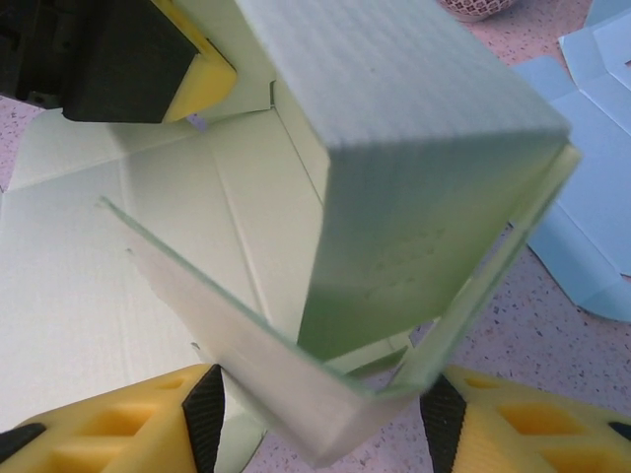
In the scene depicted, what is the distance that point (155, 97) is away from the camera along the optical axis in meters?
0.153

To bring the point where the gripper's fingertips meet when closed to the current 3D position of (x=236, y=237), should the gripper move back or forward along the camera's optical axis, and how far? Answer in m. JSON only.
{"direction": "forward", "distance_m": 0.077}

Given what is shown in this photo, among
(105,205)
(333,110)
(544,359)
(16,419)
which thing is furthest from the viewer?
(544,359)

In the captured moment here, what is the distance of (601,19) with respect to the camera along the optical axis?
0.341 metres

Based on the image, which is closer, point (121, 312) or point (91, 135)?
point (121, 312)

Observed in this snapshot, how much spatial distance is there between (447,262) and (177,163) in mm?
160

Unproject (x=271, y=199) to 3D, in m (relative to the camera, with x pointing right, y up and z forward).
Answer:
(-0.021, 0.019, 0.180)

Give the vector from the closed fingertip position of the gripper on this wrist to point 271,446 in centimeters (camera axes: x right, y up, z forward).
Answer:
(-2.6, -7.7, 11.3)

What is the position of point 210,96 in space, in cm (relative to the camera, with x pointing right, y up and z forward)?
(-4.7, 6.4, 17.0)

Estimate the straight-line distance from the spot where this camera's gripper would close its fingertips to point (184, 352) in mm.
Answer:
71

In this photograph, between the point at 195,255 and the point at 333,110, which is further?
the point at 195,255

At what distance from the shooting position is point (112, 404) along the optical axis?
0.229 feet

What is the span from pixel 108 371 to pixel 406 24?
0.148 meters

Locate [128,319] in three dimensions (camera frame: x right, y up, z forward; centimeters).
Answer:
(-7.4, -3.1, 15.1)

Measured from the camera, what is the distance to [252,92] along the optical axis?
0.636 feet

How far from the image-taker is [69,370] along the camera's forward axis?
143 mm

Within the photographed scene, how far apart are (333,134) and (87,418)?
0.063 meters

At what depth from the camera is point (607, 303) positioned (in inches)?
9.40

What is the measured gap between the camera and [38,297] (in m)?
0.157

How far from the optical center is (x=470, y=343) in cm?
23.2

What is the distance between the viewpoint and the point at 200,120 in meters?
0.204

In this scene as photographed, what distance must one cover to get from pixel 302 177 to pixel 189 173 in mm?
55

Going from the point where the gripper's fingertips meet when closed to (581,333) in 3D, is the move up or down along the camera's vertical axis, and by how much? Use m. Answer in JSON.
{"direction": "down", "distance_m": 0.023}

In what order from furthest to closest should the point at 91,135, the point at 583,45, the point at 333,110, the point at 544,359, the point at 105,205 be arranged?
the point at 583,45 > the point at 544,359 > the point at 91,135 > the point at 105,205 > the point at 333,110

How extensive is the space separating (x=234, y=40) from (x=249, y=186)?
0.065 metres

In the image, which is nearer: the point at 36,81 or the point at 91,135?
the point at 36,81
